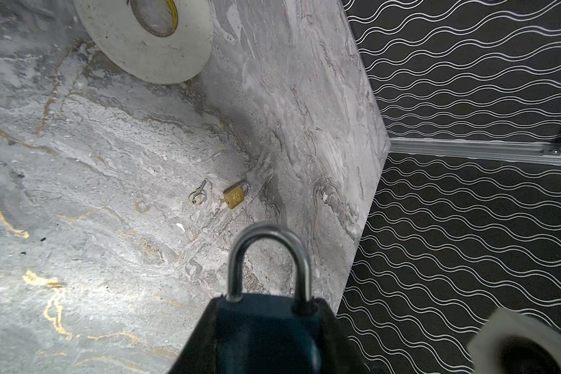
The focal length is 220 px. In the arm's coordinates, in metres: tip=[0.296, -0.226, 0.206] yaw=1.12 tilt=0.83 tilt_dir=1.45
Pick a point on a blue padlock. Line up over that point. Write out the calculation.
Blue padlock: pixel (268, 338)
Going straight down, the gripper lands at: (131, 206)
Error right in the picture ≈ -0.017 m, ignoring height (the point only appears right of the landing spot because of the viewpoint)
Error up in the picture ≈ 0.010 m, ignoring height (the point only appears below the landing spot because of the viewpoint)
Picture right, in the arm's axes = (cos(yaw), sin(yaw)) = (cos(1.12), sin(1.12)) = (0.436, 0.900)
Picture up, in the arm's axes = (-sin(yaw), cos(yaw)) = (-0.900, 0.436)
Move = error right · picture right + error up · picture up = -0.017 · (0.436, 0.900) + 0.010 · (-0.900, 0.436) = (-0.016, -0.011) m
Target = tip + move = (0.296, -0.226) + (-0.016, -0.011) = (0.280, -0.237) m
Length of the move = √((-0.016)² + (-0.011)²) = 0.019 m
Already lined up (within 0.02 m)? 0.019 < 0.02, so yes
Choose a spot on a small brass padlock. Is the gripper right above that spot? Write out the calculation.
Small brass padlock: pixel (234, 198)
Going straight down, the gripper lands at: (131, 206)
Error right in the picture ≈ 0.120 m
Error up in the picture ≈ -0.015 m, ignoring height (the point only appears above the landing spot because of the viewpoint)
Picture right, in the arm's axes = (cos(yaw), sin(yaw)) = (cos(1.12), sin(1.12)) = (0.436, 0.900)
Picture up, in the arm's axes = (-sin(yaw), cos(yaw)) = (-0.900, 0.436)
Move = error right · picture right + error up · picture up = 0.120 · (0.436, 0.900) + (-0.015) · (-0.900, 0.436) = (0.066, 0.101) m
Target = tip + move = (0.296, -0.226) + (0.066, 0.101) = (0.362, -0.125) m
Length of the move = √(0.066² + 0.101²) = 0.121 m
Lined up (within 0.02 m)? 0.121 ≥ 0.02, so no
